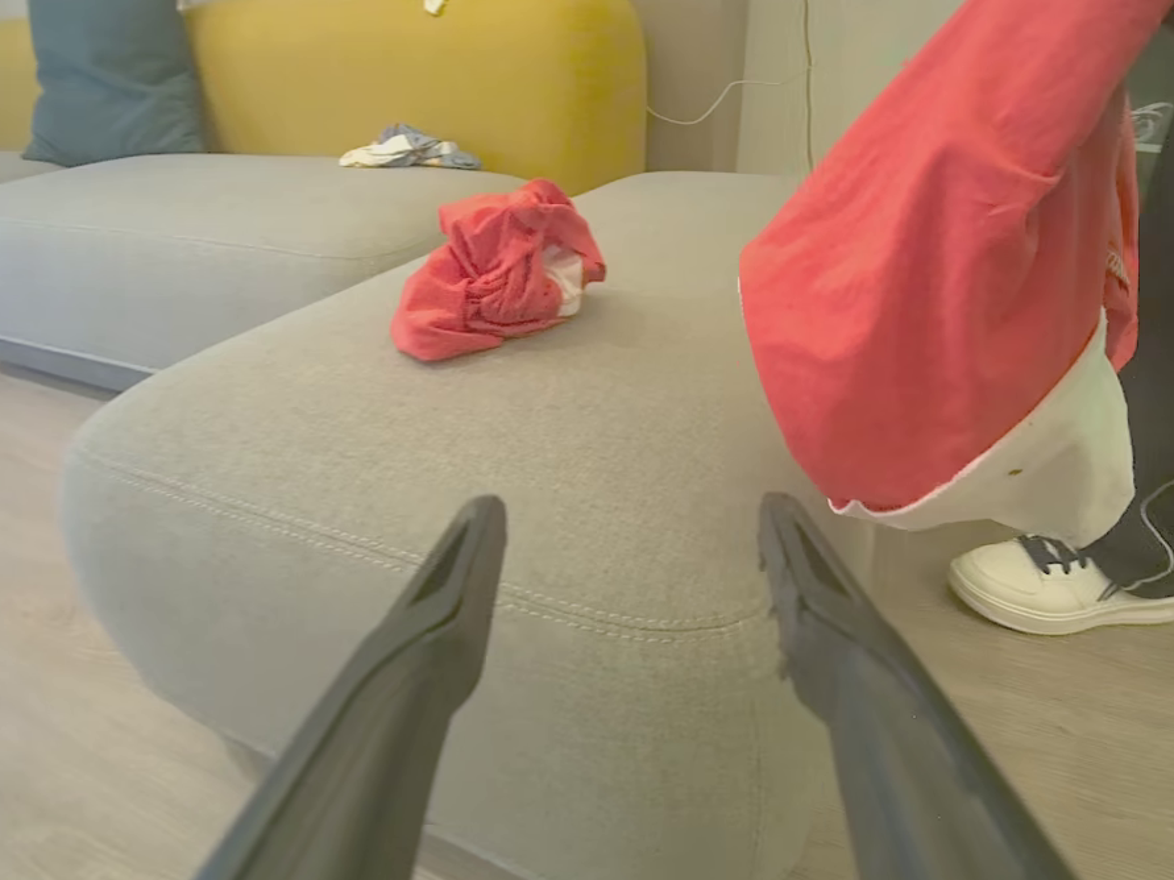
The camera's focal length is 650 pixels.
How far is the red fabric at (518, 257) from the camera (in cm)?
45.9
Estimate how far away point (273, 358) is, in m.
0.473
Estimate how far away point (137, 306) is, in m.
0.968
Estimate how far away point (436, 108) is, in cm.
125.2
